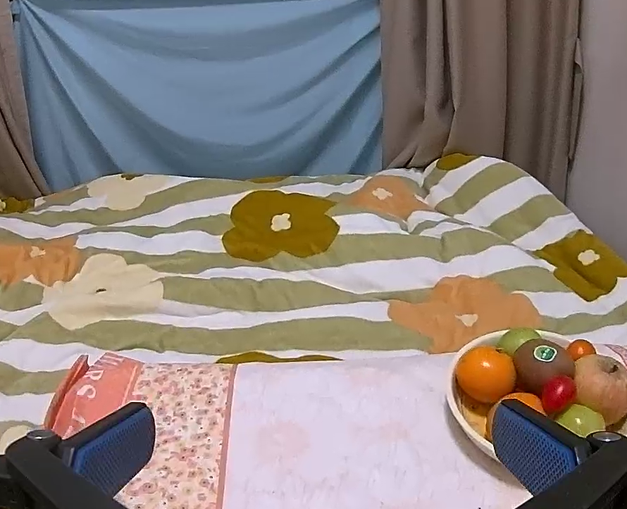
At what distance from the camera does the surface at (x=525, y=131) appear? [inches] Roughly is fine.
The surface at (x=525, y=131) sits about 61 in away.

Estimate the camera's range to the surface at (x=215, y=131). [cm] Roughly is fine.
Its depth is about 164 cm.

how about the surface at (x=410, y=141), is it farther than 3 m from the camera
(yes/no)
No.

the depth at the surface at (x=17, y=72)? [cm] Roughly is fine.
137 cm.

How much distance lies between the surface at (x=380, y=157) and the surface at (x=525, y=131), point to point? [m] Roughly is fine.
They're about 0.49 m apart.

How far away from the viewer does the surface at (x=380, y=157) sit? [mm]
That's 1718 mm.

